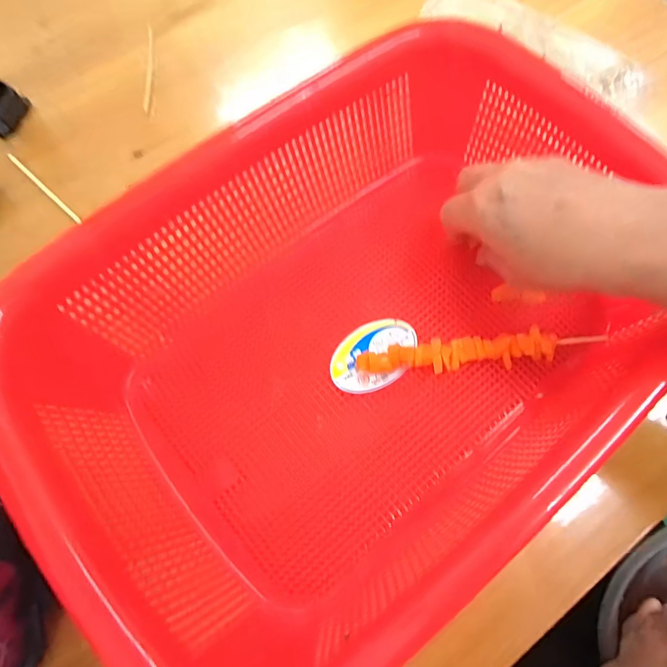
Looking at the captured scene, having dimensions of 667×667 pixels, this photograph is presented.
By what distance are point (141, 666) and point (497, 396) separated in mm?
208

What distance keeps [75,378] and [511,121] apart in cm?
29.5

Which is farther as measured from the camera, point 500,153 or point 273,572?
point 500,153

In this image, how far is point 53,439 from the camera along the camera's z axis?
0.22 metres

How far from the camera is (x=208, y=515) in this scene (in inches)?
9.61

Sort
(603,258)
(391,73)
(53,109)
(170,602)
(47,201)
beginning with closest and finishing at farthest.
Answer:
1. (603,258)
2. (170,602)
3. (391,73)
4. (47,201)
5. (53,109)

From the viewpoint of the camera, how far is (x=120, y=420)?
0.27m

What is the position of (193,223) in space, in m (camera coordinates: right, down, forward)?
(-0.075, -0.060, 0.258)

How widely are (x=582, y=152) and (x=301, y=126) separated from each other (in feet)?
0.53

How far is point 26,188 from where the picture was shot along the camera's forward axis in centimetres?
36.0

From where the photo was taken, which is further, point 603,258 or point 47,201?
point 47,201

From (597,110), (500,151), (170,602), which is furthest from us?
(500,151)

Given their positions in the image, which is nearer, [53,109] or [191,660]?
[191,660]

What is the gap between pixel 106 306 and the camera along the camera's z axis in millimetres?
256

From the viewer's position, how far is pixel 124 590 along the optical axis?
17.9cm

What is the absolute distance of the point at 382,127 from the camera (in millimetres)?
288

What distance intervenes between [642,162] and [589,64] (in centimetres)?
16.2

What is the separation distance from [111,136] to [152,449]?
0.837 ft

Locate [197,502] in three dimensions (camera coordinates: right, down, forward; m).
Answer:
(-0.074, 0.098, 0.247)

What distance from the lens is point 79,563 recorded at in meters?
0.18

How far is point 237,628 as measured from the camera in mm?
191

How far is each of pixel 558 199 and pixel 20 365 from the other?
0.856 feet

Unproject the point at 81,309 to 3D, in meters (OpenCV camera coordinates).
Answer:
(-0.129, -0.011, 0.247)
